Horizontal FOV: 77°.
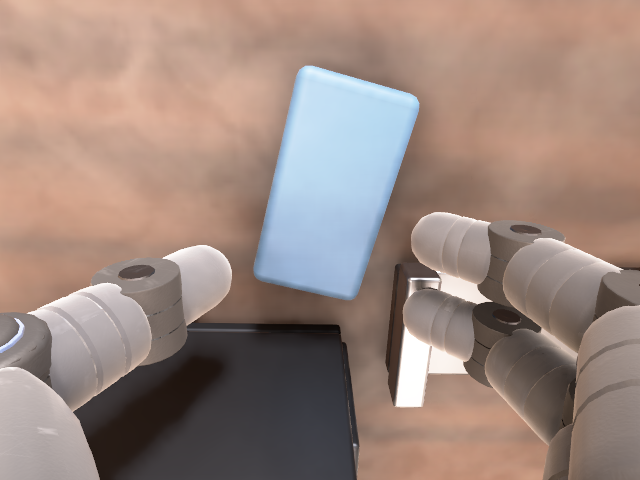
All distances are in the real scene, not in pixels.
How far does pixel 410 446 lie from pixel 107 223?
208 millimetres

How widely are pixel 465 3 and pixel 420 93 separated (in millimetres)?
36

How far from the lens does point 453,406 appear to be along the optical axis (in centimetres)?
22.9

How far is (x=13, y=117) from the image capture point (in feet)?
0.555

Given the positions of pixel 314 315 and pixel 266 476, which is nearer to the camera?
pixel 266 476

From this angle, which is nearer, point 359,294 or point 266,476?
point 266,476

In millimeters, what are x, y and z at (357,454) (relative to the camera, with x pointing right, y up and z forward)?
(14, -77, 144)

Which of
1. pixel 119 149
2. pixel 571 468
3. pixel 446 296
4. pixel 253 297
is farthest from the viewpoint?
pixel 253 297

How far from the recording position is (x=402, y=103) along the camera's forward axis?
0.147 meters

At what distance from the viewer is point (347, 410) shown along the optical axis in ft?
0.498

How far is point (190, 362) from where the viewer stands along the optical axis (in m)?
0.175

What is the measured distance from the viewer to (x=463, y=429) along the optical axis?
235mm

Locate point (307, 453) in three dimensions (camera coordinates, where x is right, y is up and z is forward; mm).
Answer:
(-4, -71, 133)

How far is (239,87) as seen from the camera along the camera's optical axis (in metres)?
0.166

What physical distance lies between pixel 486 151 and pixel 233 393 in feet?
0.486

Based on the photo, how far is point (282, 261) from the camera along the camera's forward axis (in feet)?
0.553

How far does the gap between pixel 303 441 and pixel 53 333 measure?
0.087 metres

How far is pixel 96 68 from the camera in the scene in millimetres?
163

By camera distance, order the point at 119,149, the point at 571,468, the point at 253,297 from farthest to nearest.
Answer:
the point at 253,297
the point at 119,149
the point at 571,468

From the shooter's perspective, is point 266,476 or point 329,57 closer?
point 266,476

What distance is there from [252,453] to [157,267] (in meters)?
0.069

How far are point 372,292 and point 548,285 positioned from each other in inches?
4.21

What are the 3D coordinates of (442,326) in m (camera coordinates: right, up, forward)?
(0.042, -0.030, 0.138)
